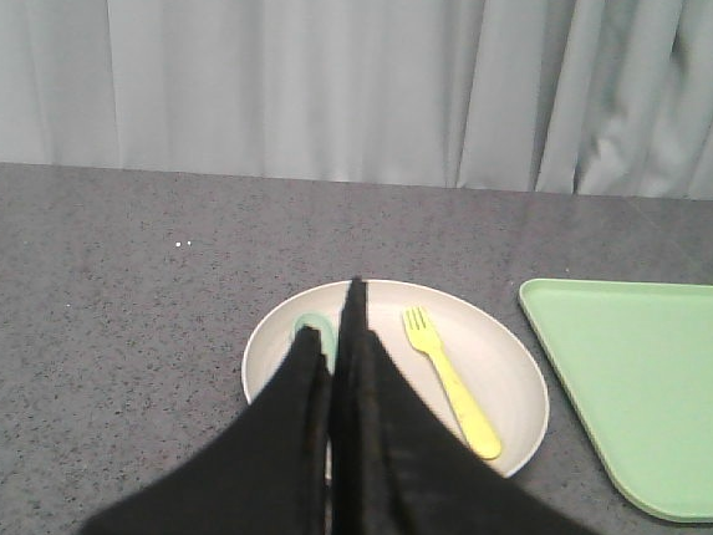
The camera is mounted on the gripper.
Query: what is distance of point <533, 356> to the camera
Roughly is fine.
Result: In camera coordinates, point <533, 356> has a depth of 54 cm.
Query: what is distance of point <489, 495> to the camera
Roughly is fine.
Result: In camera coordinates, point <489, 495> has a depth of 7 cm.
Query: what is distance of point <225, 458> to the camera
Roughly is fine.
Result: In camera coordinates, point <225, 458> has a depth of 7 cm.
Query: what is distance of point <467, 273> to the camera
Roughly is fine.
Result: In camera coordinates, point <467, 273> has a depth of 64 cm.
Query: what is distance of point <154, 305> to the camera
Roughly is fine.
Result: In camera coordinates, point <154, 305> has a depth of 55 cm.
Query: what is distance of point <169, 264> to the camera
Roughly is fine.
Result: In camera coordinates, point <169, 264> has a depth of 60 cm.
